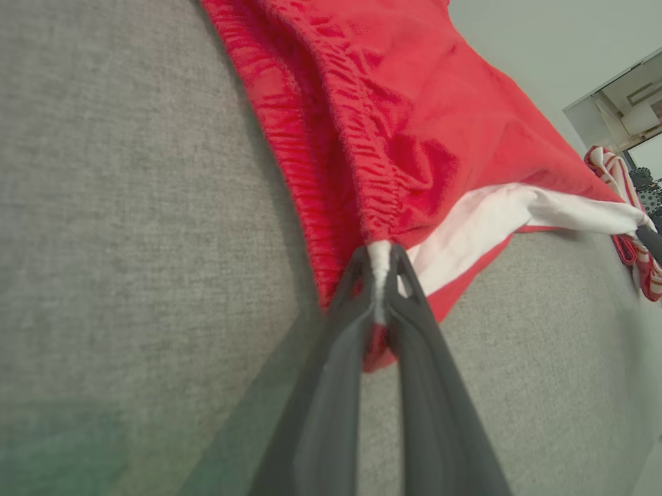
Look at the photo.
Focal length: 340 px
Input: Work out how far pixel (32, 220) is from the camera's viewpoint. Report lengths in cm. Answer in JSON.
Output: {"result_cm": 7.0}
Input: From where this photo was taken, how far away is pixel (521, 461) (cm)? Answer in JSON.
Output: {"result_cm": 12.9}
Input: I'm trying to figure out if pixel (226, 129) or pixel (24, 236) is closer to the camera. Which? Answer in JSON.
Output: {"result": "pixel (24, 236)"}
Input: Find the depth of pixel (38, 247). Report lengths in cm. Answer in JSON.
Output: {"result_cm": 6.9}
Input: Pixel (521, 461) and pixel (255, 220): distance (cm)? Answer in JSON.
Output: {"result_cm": 13.9}
